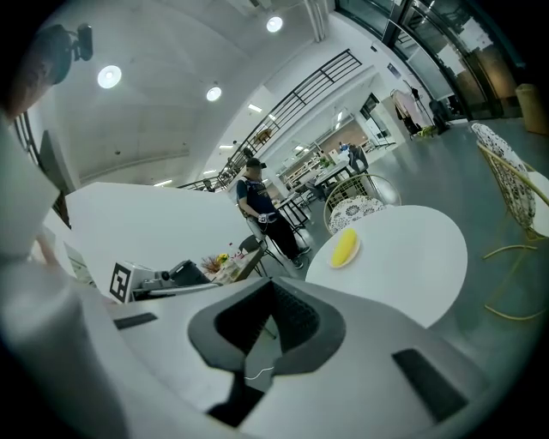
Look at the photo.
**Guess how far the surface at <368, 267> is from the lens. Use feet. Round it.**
1 foot

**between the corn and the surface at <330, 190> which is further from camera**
The surface at <330, 190>

